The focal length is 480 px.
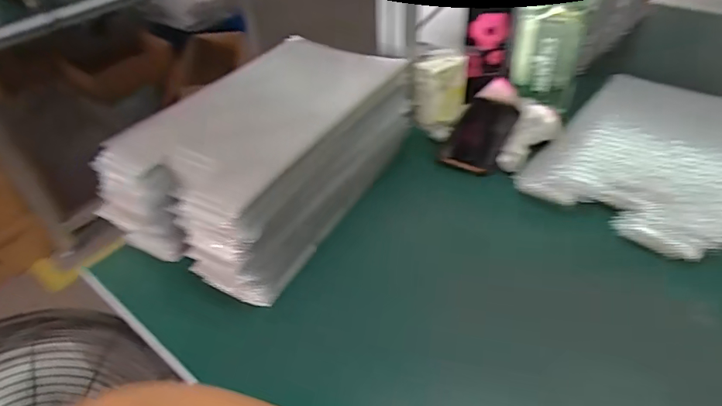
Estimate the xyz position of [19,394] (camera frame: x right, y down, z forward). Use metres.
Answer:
(-0.465, 0.261, 0.658)

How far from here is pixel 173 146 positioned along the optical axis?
52.1 cm

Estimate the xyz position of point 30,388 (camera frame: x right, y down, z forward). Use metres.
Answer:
(-0.452, 0.254, 0.660)

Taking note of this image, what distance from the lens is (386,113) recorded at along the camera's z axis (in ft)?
2.099

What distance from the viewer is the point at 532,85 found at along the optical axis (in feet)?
2.392

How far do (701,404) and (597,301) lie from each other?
5.12 inches

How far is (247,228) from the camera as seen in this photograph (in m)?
0.452

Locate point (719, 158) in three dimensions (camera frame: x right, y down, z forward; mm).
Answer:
(420, -52, 566)

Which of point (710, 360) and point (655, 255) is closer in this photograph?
point (710, 360)

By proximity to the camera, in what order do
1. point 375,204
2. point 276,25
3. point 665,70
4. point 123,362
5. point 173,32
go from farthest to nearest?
1. point 173,32
2. point 276,25
3. point 665,70
4. point 123,362
5. point 375,204

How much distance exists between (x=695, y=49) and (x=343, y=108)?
905 mm

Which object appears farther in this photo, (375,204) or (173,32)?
(173,32)

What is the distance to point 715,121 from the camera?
0.639m

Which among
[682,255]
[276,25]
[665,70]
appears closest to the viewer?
[682,255]

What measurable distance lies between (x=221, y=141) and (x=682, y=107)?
62.5 centimetres

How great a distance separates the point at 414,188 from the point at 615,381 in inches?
12.70

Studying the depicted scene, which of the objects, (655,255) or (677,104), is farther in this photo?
(677,104)

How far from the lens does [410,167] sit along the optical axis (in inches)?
27.13

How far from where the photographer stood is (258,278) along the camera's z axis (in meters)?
0.495

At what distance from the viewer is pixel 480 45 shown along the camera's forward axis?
721 millimetres

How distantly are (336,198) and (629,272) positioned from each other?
0.345 meters

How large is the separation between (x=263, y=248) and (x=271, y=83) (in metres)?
0.257

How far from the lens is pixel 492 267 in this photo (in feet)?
1.919
